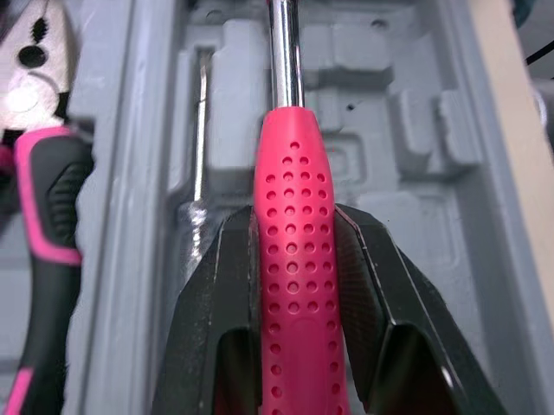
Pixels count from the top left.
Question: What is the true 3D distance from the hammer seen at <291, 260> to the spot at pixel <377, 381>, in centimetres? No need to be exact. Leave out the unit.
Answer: 3

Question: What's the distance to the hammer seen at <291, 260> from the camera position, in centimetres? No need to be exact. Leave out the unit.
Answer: 8

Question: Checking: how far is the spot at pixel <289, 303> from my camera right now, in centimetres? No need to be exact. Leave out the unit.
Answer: 8

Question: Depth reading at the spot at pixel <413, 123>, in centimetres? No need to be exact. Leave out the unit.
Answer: 13

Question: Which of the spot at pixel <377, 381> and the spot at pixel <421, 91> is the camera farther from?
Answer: spot at pixel <421, 91>

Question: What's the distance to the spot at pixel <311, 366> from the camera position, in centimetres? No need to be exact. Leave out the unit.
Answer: 8

